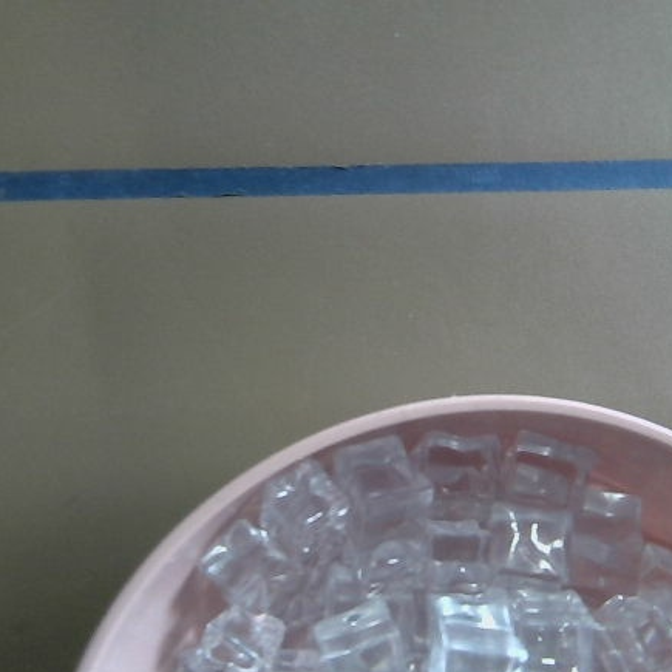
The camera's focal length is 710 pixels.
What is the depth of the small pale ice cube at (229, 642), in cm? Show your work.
Real size ≈ 2.2 cm
Edges: (205, 626), (268, 668)
Size in the image = sqrt((268 - 205)^2 + (668 - 626)^2) = 76 px
Depth = focal length * real size / size in the image = 710 * 2.2 / 76 = 20.6 cm
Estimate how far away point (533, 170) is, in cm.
25.4
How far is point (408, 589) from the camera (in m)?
0.207
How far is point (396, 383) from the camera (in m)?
0.258
